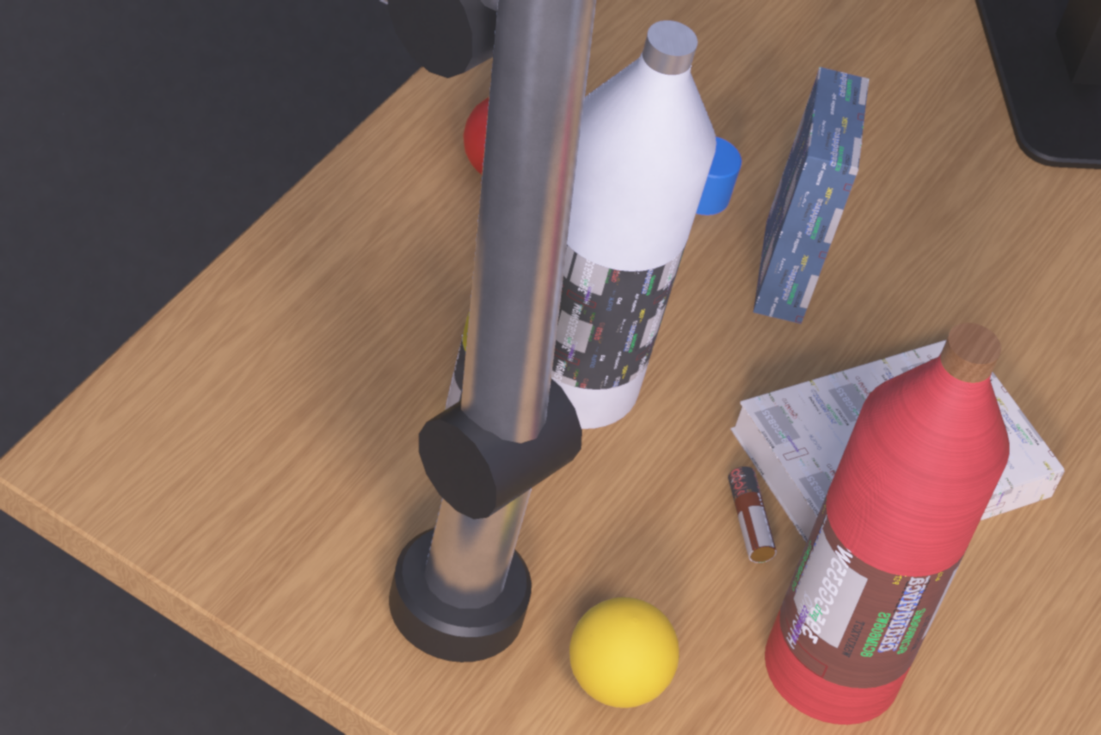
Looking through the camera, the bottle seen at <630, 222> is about 1.78 metres away.
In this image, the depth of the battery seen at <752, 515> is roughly 1.89 metres.
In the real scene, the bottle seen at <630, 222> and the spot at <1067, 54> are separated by 0.59 metres, point to point.
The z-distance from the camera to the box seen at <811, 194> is 1.94 metres.
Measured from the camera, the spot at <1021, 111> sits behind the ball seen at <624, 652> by 0.45 metres.
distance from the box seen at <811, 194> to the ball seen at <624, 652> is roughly 0.37 metres
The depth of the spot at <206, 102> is 2.92 metres.
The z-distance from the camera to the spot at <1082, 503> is 1.97 metres.
